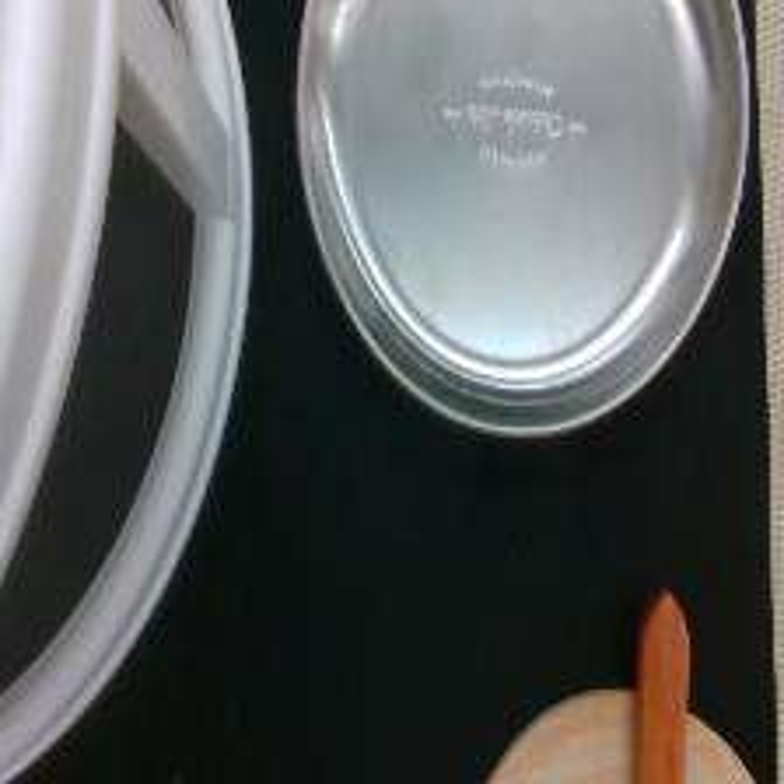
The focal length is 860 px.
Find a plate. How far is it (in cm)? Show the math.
Pixel: (526, 194)
Edges: (313, 218), (733, 218)
Size in pixels = 733 - 313 = 420 px
Physical size: about 16.0 cm
Depth = focal length * physical size / size in pixels = 860 * 16.0 / 420 = 32.8 cm
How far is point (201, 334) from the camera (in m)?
0.307
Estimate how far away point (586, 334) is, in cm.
33.0
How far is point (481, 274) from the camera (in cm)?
33.1
